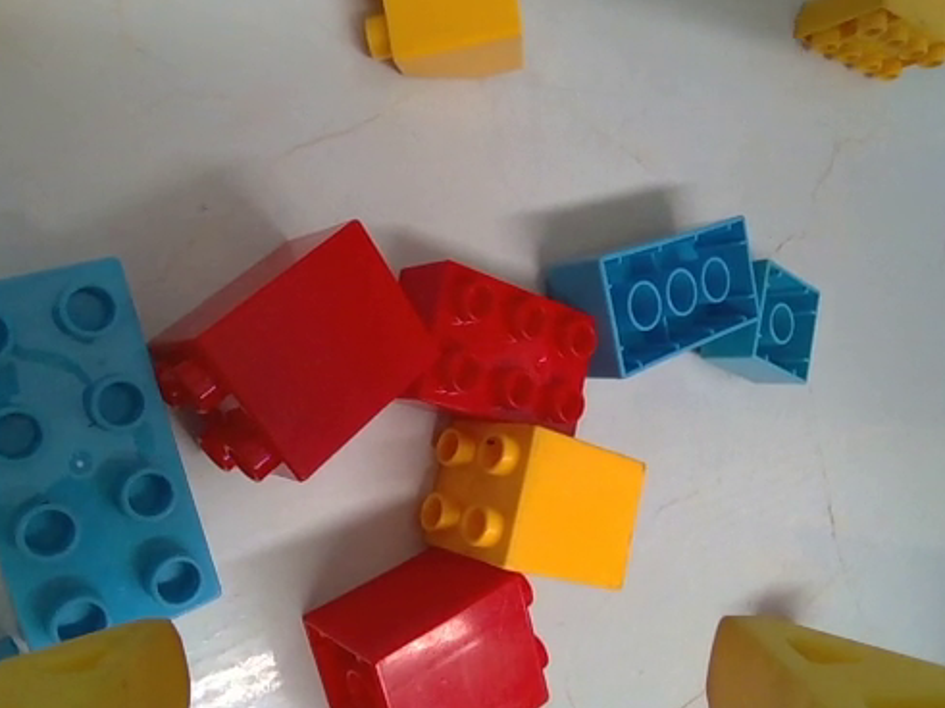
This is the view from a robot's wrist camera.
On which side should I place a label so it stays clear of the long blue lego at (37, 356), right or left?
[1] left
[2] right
2
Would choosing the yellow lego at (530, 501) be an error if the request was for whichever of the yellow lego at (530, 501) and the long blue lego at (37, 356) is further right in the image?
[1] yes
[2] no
2
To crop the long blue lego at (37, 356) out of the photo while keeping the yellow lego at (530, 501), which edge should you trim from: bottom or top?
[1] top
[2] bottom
1
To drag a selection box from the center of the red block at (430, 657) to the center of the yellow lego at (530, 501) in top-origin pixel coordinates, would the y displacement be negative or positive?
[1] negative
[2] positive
1
